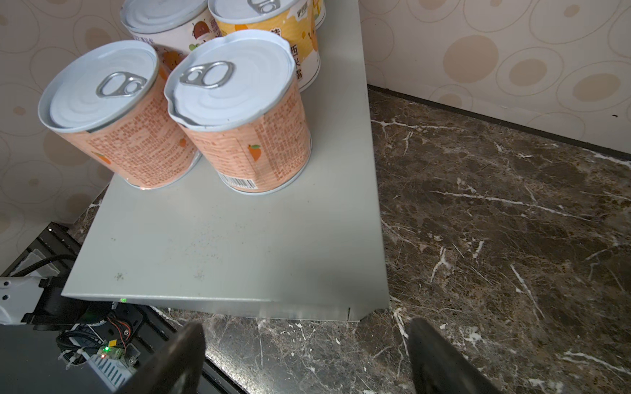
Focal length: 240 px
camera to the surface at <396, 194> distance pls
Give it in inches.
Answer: 21.2 in
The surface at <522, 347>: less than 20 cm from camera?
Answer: Nope
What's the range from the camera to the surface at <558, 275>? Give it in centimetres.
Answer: 44.1 cm
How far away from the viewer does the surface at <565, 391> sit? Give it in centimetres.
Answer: 37.6 cm
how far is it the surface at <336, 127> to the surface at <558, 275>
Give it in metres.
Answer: 0.512 m
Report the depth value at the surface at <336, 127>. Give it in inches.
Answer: 7.3 in
